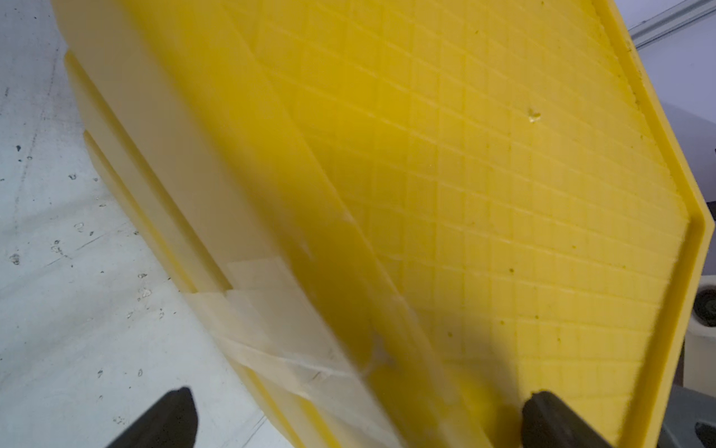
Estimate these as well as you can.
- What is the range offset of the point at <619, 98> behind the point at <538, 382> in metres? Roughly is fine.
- around 0.05 meters
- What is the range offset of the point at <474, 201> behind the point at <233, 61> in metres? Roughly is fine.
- around 0.04 meters
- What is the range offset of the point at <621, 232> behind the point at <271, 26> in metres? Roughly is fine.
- around 0.06 meters
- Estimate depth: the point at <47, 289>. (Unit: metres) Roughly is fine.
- around 0.23 meters
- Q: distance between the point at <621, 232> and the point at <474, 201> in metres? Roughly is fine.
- around 0.08 meters
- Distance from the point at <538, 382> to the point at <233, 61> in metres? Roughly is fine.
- around 0.10 meters
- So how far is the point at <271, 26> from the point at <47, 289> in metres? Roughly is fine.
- around 0.24 meters
